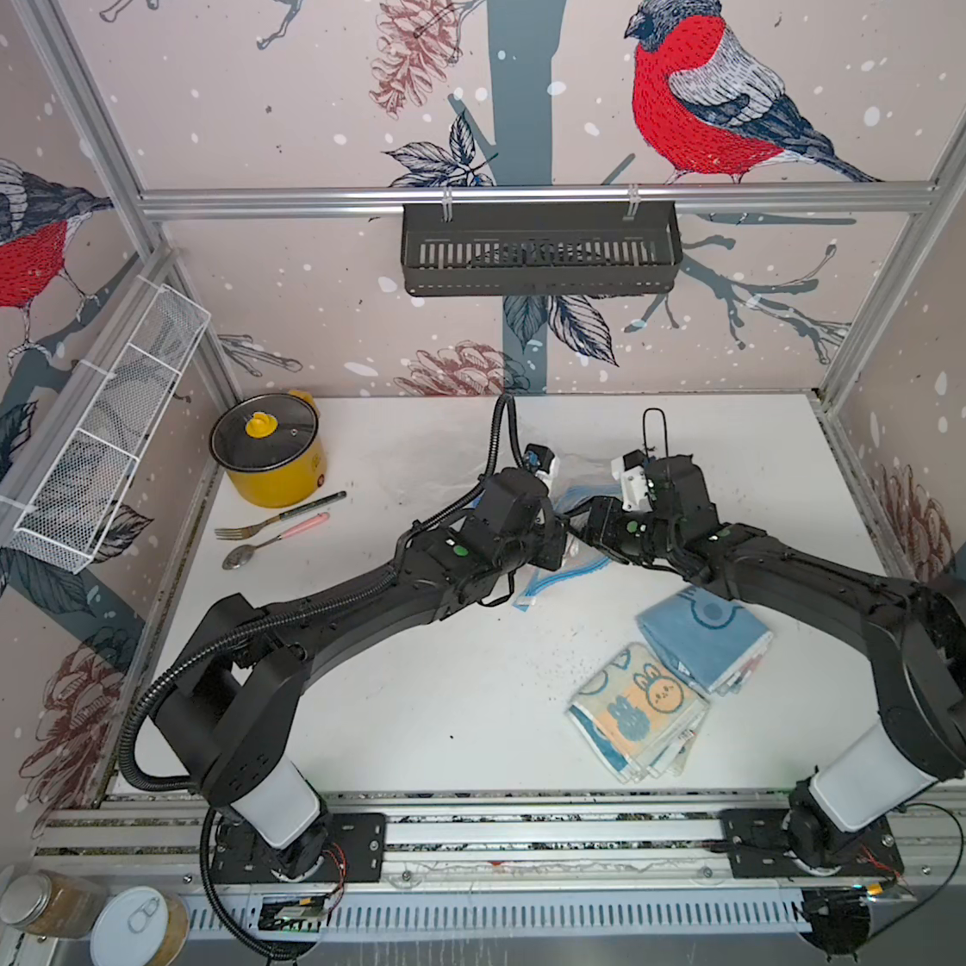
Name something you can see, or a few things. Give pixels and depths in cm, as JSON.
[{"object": "bunny print folded towel", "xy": [629, 687], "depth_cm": 85.0}, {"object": "black hanging wire basket", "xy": [445, 254], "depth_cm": 94.8}, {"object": "pink handled spoon", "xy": [242, 553], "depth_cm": 101.5}, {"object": "glass lid yellow knob", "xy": [267, 431], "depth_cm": 100.4}, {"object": "green handled fork", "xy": [225, 534], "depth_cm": 102.9}, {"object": "yellow electric pot", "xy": [270, 447], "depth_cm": 100.0}]
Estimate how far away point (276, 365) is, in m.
1.225
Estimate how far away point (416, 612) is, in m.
0.571
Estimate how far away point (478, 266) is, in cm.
106.5
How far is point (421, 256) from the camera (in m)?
0.948
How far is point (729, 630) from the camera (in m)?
0.899
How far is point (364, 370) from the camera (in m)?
1.235
